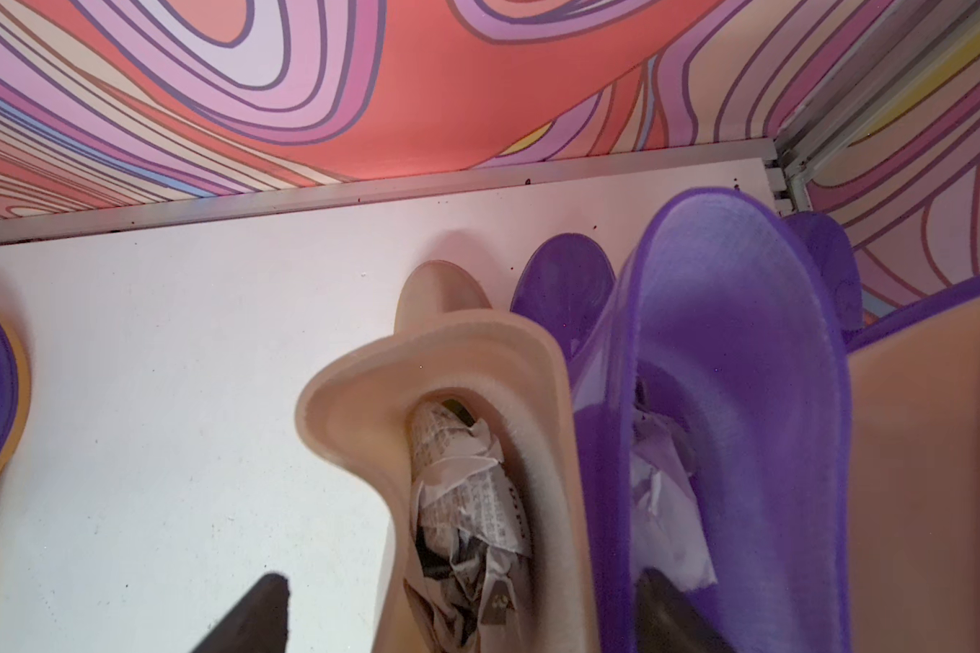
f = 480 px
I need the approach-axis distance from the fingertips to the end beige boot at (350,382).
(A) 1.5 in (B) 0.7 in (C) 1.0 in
(A) 1.5 in
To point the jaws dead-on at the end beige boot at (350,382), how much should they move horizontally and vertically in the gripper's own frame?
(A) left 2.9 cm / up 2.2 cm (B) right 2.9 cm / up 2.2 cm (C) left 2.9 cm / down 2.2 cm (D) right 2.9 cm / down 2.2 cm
(A) left 2.9 cm / up 2.2 cm
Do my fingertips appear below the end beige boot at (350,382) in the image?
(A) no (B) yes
(B) yes
